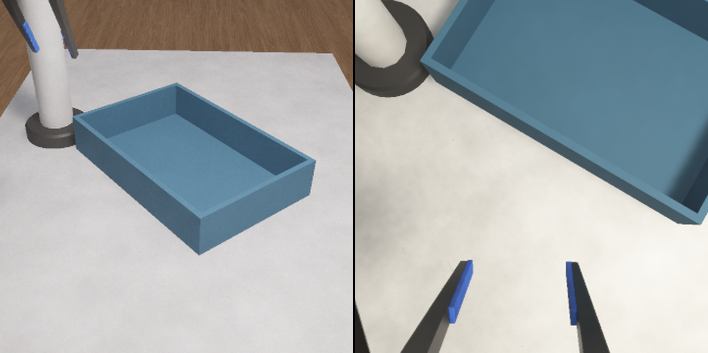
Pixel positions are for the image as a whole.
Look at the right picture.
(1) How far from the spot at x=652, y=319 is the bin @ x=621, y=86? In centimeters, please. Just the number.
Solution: 21.6
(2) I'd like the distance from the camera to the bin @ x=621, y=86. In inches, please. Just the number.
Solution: 14.2
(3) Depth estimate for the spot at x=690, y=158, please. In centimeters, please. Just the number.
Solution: 35.2
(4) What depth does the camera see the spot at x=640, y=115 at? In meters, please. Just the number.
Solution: 0.358
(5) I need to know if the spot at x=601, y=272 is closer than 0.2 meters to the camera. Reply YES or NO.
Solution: NO
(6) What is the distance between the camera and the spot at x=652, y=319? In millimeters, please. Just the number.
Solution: 341
